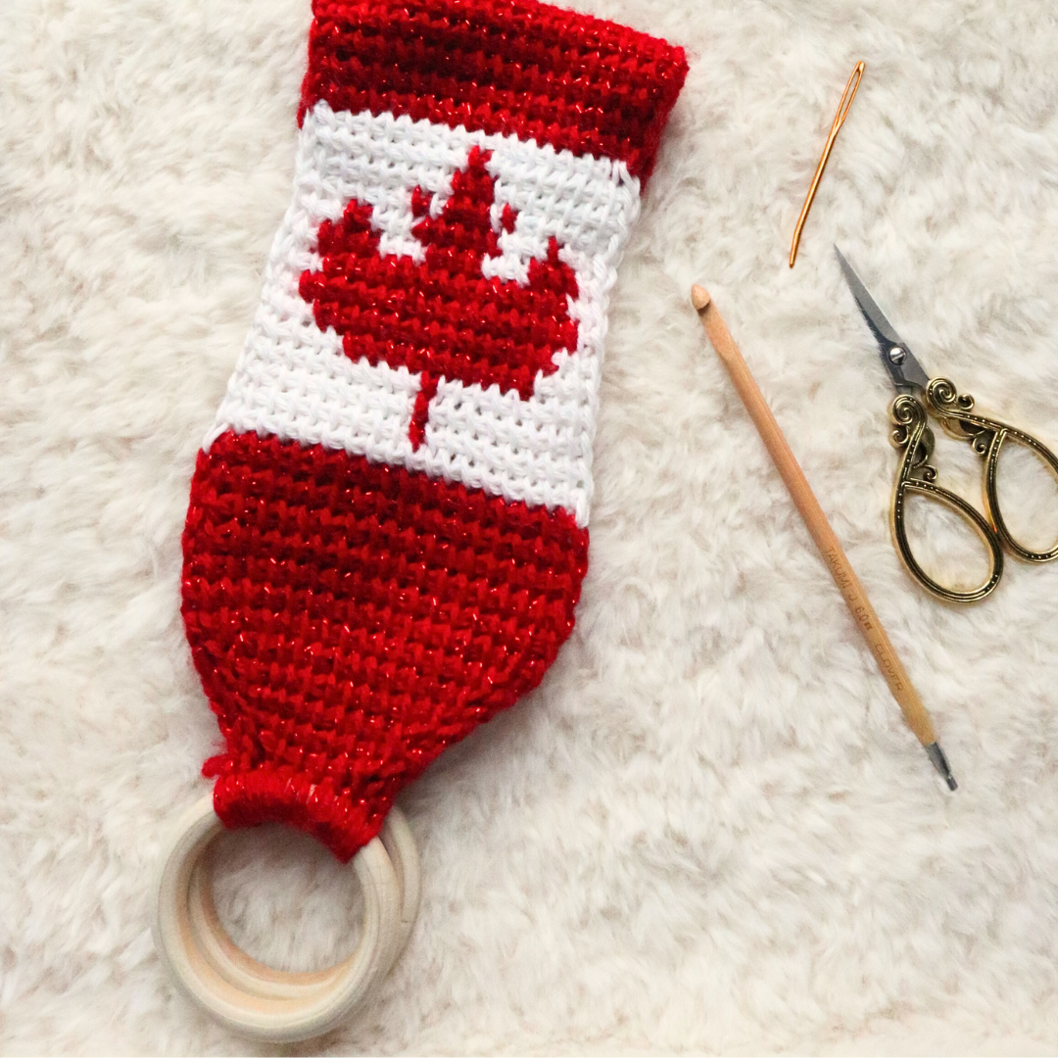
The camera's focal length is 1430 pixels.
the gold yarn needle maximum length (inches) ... 2.4
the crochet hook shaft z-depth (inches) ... 15.3
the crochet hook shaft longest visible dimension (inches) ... 6.0
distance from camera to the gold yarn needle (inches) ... 15.6
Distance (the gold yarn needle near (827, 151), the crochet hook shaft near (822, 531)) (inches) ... 4.2
